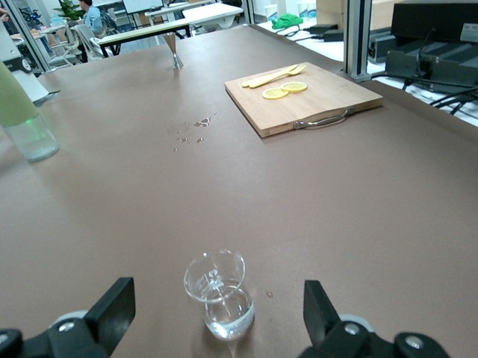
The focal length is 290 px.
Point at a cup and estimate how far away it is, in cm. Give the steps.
Position in the image: (214, 276)
Edge pixels: (196, 301), (247, 290)
Apparent span = √((247 − 196)² + (301 − 290)²) = 52 px
Physical span ≈ 4.7 cm
Distance = focal length × physical span ÷ apparent span = 290 × 4.7 ÷ 52 = 26.2 cm
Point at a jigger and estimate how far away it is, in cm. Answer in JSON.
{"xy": [169, 37], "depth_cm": 103.6}
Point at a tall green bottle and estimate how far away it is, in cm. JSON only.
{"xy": [22, 123], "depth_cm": 57.0}
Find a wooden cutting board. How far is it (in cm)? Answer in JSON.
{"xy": [331, 93], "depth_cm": 57.5}
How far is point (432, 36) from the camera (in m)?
0.618
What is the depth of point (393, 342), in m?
0.098
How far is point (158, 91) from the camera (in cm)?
86.6
